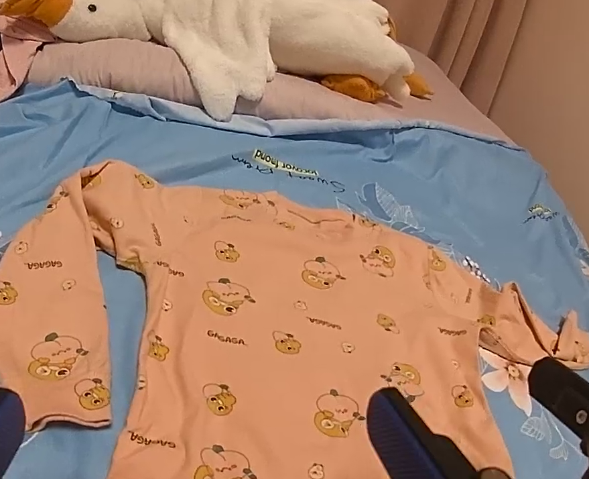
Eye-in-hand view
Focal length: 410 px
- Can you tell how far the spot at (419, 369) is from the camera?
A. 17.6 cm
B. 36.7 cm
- B
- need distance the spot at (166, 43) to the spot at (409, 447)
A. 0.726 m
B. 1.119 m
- A
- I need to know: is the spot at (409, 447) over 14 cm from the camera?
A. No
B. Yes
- A
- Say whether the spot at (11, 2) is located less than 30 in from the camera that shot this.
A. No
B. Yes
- B
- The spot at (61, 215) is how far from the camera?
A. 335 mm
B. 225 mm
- A
